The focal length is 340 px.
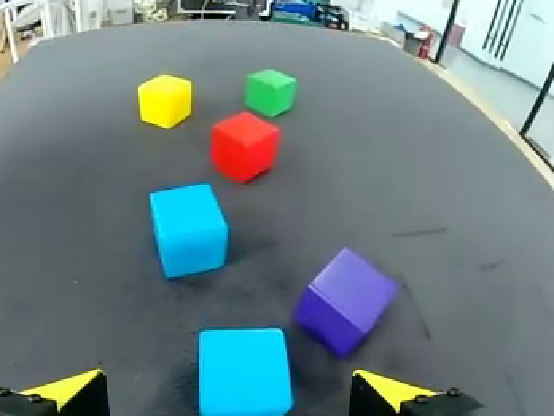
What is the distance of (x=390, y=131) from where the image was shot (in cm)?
30.4

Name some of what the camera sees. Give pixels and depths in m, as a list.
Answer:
- red cube [244, 144]: 0.192 m
- blue cube [244, 376]: 0.095 m
- purple cube [343, 298]: 0.127 m
- green cube [271, 93]: 0.264 m
- yellow cube [164, 99]: 0.233 m

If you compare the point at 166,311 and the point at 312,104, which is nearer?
the point at 166,311

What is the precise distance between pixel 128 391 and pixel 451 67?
484.4 centimetres

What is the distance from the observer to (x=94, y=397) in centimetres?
8.4

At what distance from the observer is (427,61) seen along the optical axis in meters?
3.91

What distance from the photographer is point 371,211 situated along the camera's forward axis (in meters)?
0.21

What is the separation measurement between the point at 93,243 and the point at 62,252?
0.70 inches

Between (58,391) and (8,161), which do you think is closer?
(58,391)

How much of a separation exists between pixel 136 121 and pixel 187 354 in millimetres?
192

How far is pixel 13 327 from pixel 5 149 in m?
0.17

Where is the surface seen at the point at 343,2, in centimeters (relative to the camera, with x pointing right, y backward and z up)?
(98.0, -402.5, 290.2)

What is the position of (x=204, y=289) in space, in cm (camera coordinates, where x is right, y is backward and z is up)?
(-3.4, -15.1, -3.8)

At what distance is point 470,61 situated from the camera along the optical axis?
3472mm

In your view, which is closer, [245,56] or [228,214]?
[228,214]

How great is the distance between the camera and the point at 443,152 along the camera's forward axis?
0.30m

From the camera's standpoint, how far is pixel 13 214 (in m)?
0.16

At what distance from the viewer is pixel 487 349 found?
15.3 cm
